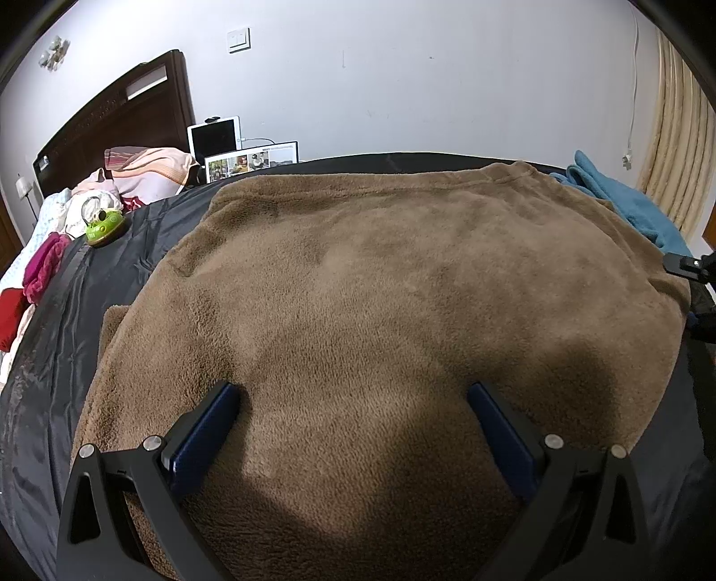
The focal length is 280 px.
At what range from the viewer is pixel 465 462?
7.7 centimetres

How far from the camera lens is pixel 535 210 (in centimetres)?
21.8

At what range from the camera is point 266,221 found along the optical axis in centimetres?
20.3

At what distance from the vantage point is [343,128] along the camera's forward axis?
2.632 ft

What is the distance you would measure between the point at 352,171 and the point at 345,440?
0.337 m

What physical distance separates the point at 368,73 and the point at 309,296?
2.952 feet

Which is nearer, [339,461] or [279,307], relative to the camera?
[339,461]

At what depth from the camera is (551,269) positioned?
5.53 inches

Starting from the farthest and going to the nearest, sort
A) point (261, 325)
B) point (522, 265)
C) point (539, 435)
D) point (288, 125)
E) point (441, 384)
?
point (288, 125) > point (522, 265) > point (261, 325) > point (441, 384) > point (539, 435)

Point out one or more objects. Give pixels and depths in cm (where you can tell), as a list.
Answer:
- tablet (215, 138): 68.3 cm
- dark headboard (112, 116)
- brown fleece garment (381, 286): 13.7 cm
- green toy (103, 225)
- dark bed cover (103, 277)

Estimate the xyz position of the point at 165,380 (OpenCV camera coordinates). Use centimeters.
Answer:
(-7.9, 3.2, 9.5)

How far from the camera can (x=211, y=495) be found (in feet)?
0.222

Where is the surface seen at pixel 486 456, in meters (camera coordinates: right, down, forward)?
(0.047, 0.053, 0.078)

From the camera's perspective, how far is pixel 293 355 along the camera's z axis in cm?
10.9

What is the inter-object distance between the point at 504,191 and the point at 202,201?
360mm

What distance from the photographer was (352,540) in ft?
0.207

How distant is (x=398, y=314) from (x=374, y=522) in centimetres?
8.5

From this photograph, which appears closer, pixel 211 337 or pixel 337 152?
pixel 211 337
